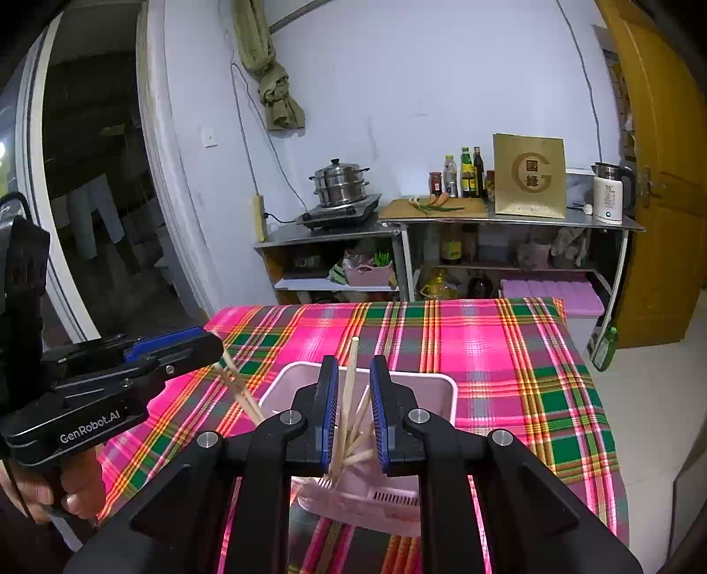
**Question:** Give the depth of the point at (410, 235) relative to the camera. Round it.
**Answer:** approximately 111 centimetres

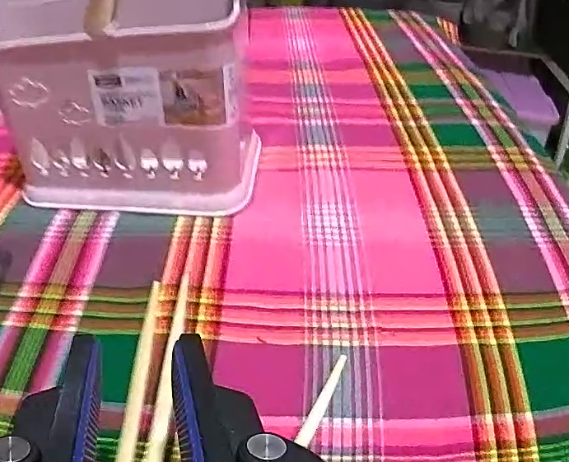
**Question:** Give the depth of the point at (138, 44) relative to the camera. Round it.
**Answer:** approximately 22 centimetres

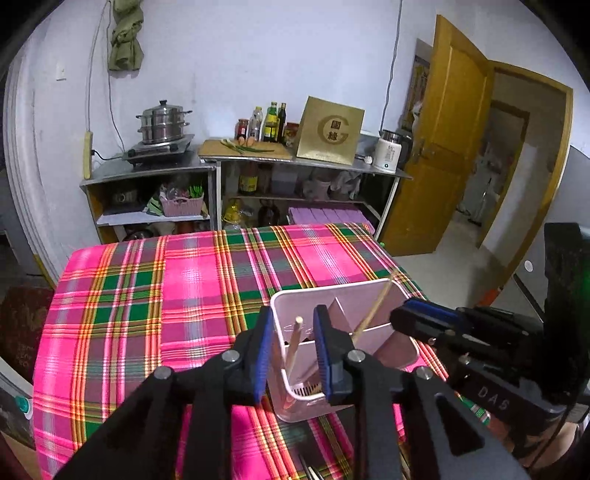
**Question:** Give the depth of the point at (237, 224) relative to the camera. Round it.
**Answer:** approximately 134 centimetres

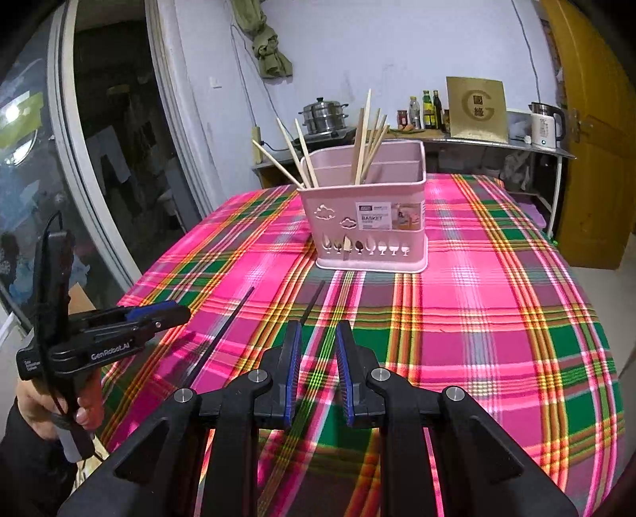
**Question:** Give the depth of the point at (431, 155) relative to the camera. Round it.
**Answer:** approximately 125 centimetres

